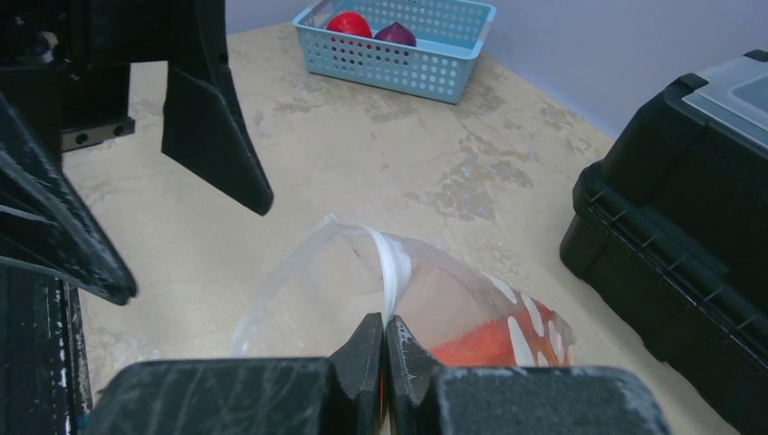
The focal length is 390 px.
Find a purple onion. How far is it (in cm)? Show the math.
Location: (388, 32)
Edge pixels: (381, 29), (414, 36)
Span in the image = √((414 - 381)² + (36 - 29)²) = 34 px
Real span ≈ 5.7 cm
Distance from the camera = focal length · real span / span in the image = 390 · 5.7 / 34 = 65.4 cm
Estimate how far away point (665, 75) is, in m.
0.514
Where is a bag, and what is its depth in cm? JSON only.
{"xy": [318, 294], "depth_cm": 40.5}
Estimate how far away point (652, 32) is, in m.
0.509
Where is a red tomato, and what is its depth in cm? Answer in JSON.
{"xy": [348, 23], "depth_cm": 64.3}
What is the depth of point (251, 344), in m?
0.365
